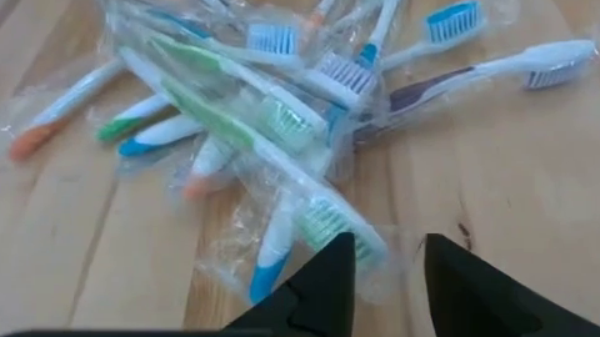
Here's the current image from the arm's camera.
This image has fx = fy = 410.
| TCP vertical move in camera frame for the pale toothbrush at pixel [455, 24] | up |
| the pale toothbrush at pixel [455, 24] forward offset from the gripper tips along the gripper's axis (millimeters) | 107 |
| the pale toothbrush at pixel [455, 24] left-right relation to gripper | right |
